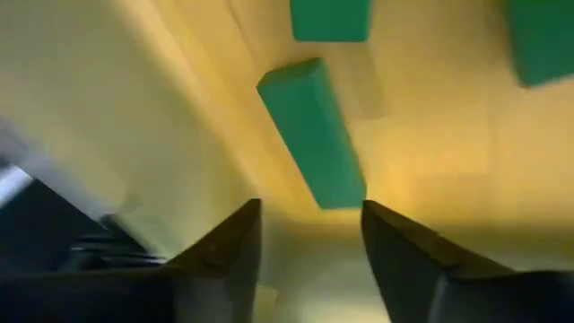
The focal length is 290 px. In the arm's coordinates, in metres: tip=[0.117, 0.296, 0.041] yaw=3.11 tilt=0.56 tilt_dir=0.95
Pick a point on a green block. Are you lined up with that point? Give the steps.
Green block: pixel (314, 135)
Going straight down, the gripper lands at: (339, 157)
Offset right in the picture ≈ -0.012 m
Offset up in the picture ≈ 0.010 m
Picture right, in the arm's axes = (cos(yaw), sin(yaw)) = (cos(3.11), sin(3.11)) = (-1.000, 0.032)
Picture up, in the arm's axes = (-sin(yaw), cos(yaw)) = (-0.032, -1.000)
Move = offset right * picture right + offset up * picture up = -0.012 * (-1.000, 0.032) + 0.010 * (-0.032, -1.000) = (0.012, -0.010) m
Goal = tip + move = (0.117, 0.296) + (0.012, -0.010) = (0.129, 0.286) m
Distance to move = sqrt(0.012^2 + (-0.010)^2) = 0.016 m
Lined up (within 0.02 m)? 0.016 < 0.02, so yes
